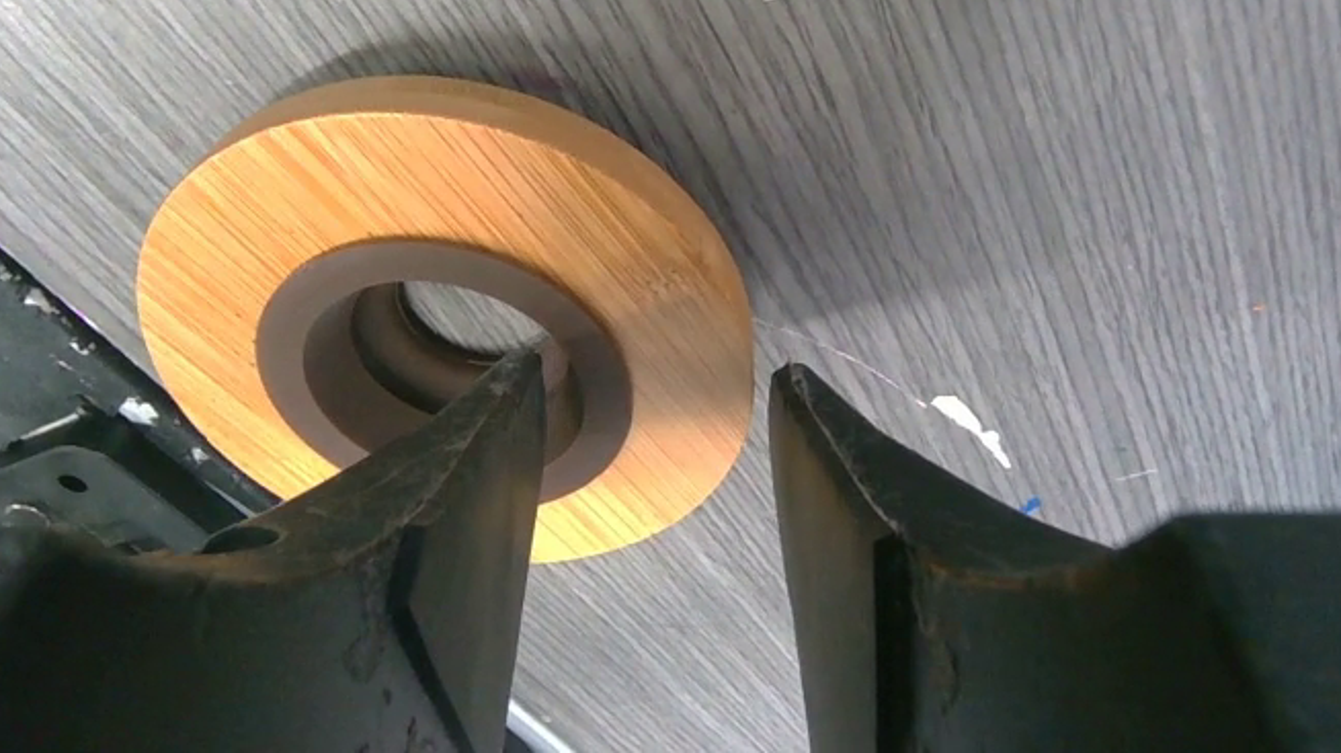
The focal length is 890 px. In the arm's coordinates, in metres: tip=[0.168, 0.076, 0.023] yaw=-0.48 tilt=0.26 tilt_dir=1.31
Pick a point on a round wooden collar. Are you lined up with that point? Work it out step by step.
Round wooden collar: pixel (390, 179)
Going straight down, the gripper lands at: (654, 378)
Gap right in the image ≈ -0.036 m
Gap up in the image ≈ 0.040 m
Image right, in the arm's axes = (cos(yaw), sin(yaw)) = (cos(-0.48), sin(-0.48)) = (0.887, -0.462)
Image up, in the arm's axes = (-sin(yaw), cos(yaw)) = (0.462, 0.887)
Move = gap right × image right + gap up × image up = -0.036 × (0.887, -0.462) + 0.040 × (0.462, 0.887) = (-0.013, 0.052) m
New position = tip + move = (0.168, 0.076) + (-0.013, 0.052) = (0.155, 0.128) m
Distance to move = √((-0.013)² + 0.052²) = 0.054 m
Lined up (within 0.02 m)? 0.054 ≥ 0.02, so no
